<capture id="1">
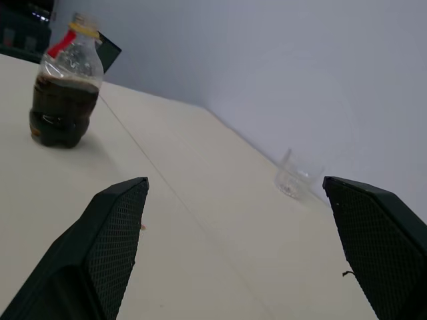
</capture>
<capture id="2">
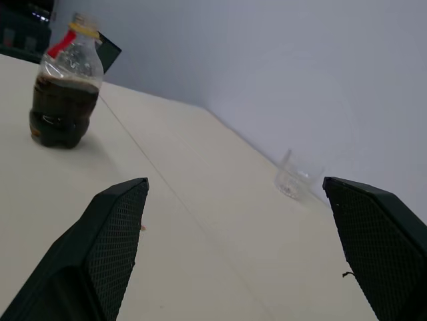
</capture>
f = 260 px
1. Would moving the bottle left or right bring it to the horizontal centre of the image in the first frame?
right
